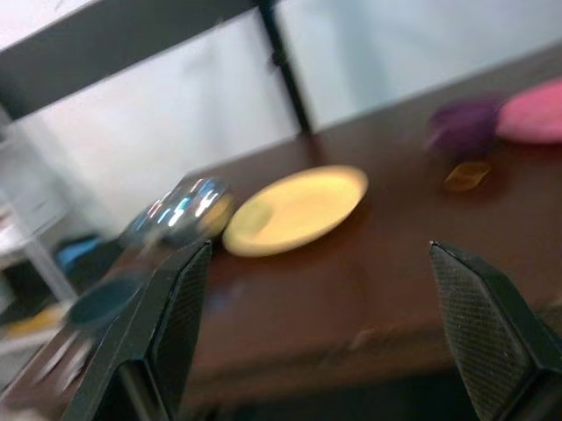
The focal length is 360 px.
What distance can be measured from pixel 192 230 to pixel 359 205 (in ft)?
0.73

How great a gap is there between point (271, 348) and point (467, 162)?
0.31 metres

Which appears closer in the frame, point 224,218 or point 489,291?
point 489,291

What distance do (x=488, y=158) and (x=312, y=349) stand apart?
0.31 meters

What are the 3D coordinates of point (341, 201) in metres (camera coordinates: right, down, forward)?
(0.078, -0.005, 0.452)

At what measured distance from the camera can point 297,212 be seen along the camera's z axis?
482mm

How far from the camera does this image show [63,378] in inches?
14.98

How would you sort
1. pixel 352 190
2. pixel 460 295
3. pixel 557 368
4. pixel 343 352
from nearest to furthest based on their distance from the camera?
pixel 557 368
pixel 460 295
pixel 343 352
pixel 352 190

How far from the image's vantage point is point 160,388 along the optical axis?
6.8 cm

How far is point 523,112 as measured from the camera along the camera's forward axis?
1.468 ft

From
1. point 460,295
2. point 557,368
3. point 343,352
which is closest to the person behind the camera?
point 557,368

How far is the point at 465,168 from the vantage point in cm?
41.5

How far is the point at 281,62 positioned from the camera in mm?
886

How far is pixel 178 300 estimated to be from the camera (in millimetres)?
78

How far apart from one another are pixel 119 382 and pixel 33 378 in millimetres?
452

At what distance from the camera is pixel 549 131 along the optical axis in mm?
394

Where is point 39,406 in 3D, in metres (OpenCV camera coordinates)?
(-0.243, 0.204, 0.361)

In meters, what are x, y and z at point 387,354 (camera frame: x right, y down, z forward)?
(0.082, 0.114, 0.270)

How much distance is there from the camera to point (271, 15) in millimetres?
861

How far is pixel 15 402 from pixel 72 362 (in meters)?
0.06

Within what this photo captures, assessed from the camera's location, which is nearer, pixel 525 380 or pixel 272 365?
pixel 525 380

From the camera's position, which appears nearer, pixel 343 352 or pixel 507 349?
pixel 507 349

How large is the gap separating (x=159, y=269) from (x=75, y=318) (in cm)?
36.6
